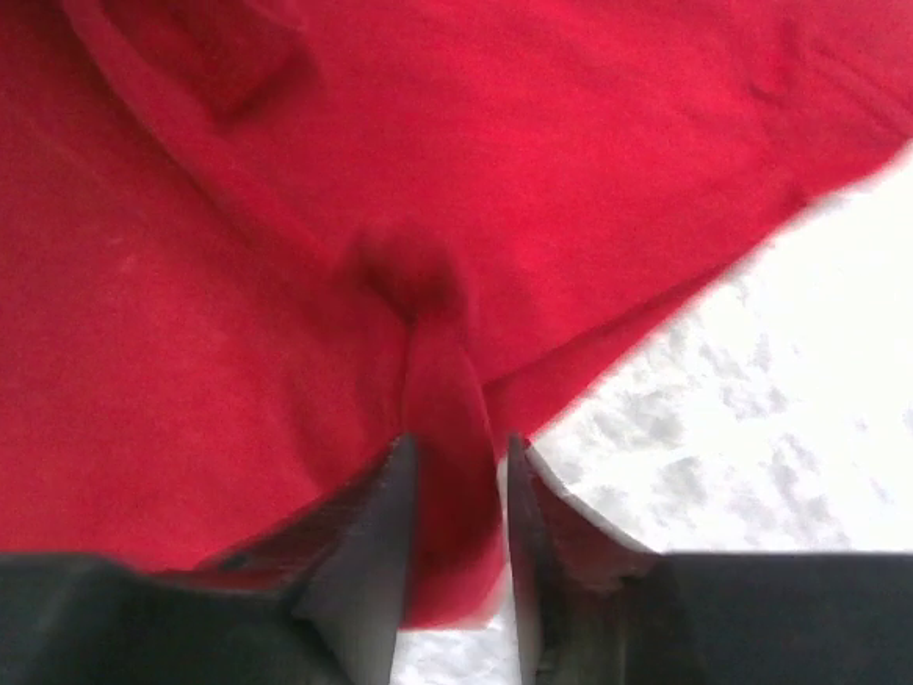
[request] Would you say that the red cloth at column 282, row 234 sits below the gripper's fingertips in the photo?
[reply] no
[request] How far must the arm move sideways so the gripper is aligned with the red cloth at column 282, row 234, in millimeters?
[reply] left: 54 millimeters
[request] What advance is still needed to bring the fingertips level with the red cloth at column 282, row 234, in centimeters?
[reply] 6.7 centimeters
